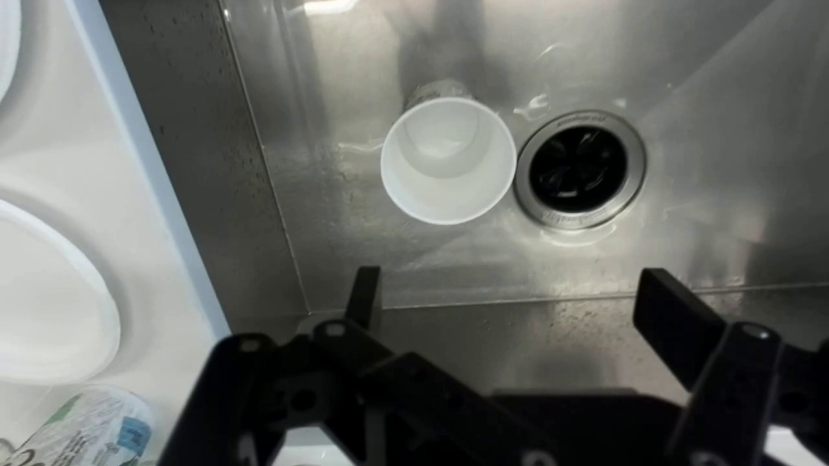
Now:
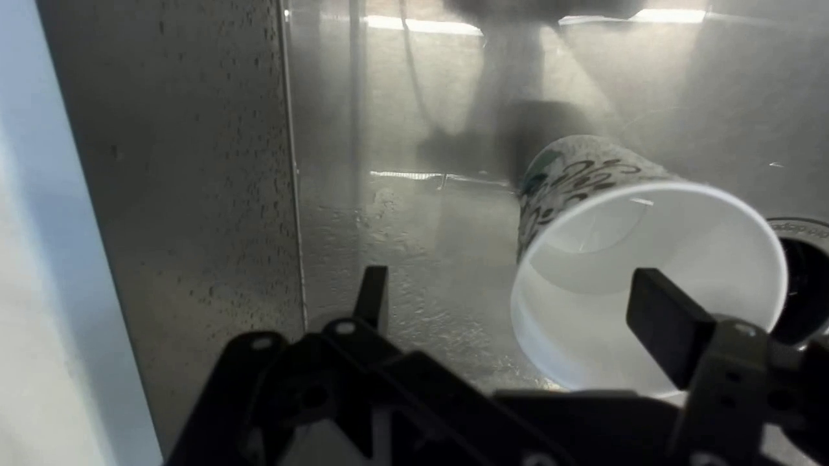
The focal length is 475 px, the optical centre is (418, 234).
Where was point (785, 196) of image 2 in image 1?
[570, 98]
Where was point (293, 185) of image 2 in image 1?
[260, 147]
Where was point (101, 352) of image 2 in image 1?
[176, 225]
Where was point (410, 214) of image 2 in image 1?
[340, 153]
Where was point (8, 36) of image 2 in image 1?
[119, 82]
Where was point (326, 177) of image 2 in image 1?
[280, 138]
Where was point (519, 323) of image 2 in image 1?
[388, 189]
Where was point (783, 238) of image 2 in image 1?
[578, 126]
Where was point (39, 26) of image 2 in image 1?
[128, 75]
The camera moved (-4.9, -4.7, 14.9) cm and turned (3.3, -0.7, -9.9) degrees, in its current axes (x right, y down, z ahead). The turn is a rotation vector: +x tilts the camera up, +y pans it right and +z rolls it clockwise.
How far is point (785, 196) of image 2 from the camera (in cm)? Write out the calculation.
In image 1: (570, 98)
Lens distortion: small
Corrected for the turn = (570, 98) rotated by (-3.3, 0.7, 9.9) degrees = (593, 155)
Parallax in x = 593 − 785 = -192 px
Pixels from centre = 593 − 418 = 175 px
Depth = (focal length × move right − pixels from centre × move ahead) / parallax = (475 × (-4.9) − 175 × 14.9) / (-192) = (-2327.5 − 2607.5) / (-192) = -4935 / (-192) = 25.7 cm
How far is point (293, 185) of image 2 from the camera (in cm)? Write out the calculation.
In image 1: (260, 147)
Lens distortion: small
Corrected for the turn = (260, 147) rotated by (-3.3, 0.7, 9.9) degrees = (283, 150)
Parallax in y = 150 − 185 = -35 px
Pixels from centre = 150 − 234 = -84 px
Depth = (focal length × move down − pixels from centre × move ahead) / parallax = (475 × (-4.7) − (-84) × 14.9) / (-35) = (-2232.5 − (-1251.6)) / (-35) = -980.9 / (-35) = 28.0 cm
